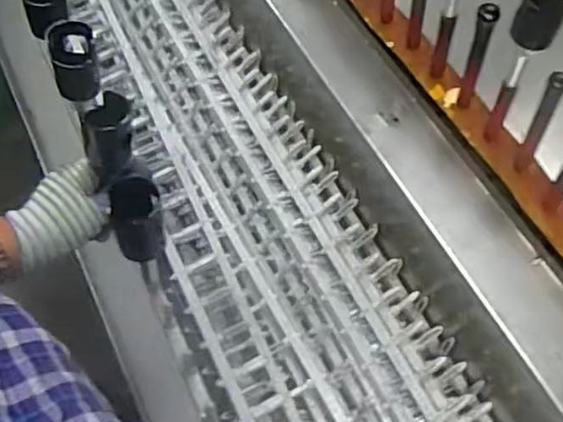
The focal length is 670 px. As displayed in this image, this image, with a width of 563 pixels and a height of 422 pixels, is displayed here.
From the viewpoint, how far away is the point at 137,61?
0.98m

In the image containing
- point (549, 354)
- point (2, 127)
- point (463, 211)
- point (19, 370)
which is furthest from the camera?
point (2, 127)

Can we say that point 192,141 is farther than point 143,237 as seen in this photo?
Yes

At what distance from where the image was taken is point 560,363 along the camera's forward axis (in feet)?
2.02

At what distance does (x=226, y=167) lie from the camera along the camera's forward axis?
0.89 m

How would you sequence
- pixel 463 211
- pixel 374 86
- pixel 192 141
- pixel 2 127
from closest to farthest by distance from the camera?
1. pixel 463 211
2. pixel 374 86
3. pixel 192 141
4. pixel 2 127

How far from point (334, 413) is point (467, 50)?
42.4 centimetres

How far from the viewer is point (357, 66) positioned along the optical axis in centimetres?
81.1

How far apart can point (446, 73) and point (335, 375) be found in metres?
0.36

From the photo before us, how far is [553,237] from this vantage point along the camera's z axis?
0.67 meters

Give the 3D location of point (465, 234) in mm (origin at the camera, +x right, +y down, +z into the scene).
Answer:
(193, 24, 693)

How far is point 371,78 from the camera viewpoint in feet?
2.61

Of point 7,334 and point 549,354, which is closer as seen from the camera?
point 7,334

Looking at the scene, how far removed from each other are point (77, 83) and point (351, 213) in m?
0.37

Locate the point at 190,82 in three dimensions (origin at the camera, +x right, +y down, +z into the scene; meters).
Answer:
(-0.130, -0.184, 0.951)

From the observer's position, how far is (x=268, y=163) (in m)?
0.88

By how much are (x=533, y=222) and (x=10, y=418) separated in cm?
53.4

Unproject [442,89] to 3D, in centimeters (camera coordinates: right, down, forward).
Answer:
(18.4, -13.8, 74.6)

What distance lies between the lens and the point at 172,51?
0.98 meters

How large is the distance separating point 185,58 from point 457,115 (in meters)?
0.43

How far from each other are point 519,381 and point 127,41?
721mm

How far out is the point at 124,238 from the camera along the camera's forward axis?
54.1cm

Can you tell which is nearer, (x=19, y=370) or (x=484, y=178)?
(x=19, y=370)
